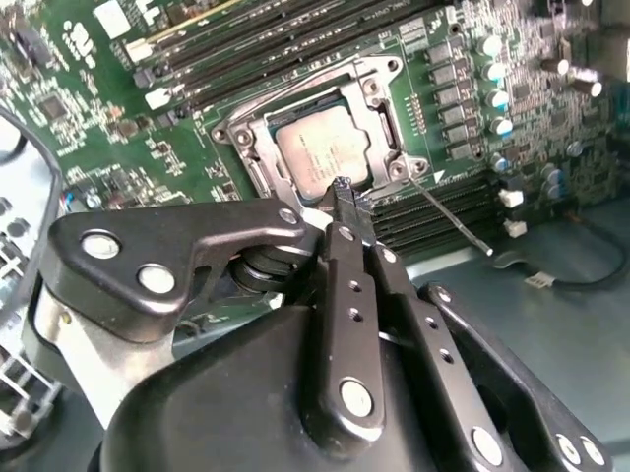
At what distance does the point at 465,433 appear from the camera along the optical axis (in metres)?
0.064

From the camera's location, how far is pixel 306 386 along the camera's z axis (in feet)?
0.218

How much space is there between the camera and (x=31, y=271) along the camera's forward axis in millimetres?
183

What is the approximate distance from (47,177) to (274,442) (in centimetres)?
24.3

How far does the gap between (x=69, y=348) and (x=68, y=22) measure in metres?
0.176

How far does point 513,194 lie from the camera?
207 millimetres

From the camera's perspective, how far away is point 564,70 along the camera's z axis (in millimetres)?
180

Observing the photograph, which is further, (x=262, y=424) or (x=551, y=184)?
(x=551, y=184)

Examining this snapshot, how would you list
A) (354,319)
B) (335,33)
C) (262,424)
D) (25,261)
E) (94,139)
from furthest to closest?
(25,261) → (94,139) → (335,33) → (354,319) → (262,424)

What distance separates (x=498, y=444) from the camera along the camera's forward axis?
0.066m

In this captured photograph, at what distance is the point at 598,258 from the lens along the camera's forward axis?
7.81 inches

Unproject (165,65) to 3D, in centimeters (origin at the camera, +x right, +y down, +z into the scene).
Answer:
(-7.0, -8.0, 18.3)

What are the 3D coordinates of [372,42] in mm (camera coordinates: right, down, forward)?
(28, -91, 184)

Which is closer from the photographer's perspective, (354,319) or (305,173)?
(354,319)

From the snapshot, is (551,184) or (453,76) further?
(551,184)

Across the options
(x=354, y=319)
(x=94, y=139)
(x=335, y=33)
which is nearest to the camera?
(x=354, y=319)

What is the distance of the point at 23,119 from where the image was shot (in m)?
0.202

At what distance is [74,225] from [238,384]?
0.042 m

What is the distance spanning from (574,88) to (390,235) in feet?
0.396

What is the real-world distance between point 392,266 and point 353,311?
38mm

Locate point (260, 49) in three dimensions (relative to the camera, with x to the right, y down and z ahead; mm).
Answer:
(-25, -87, 183)

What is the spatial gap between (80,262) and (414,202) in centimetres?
19.0

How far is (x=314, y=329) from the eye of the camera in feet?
0.262
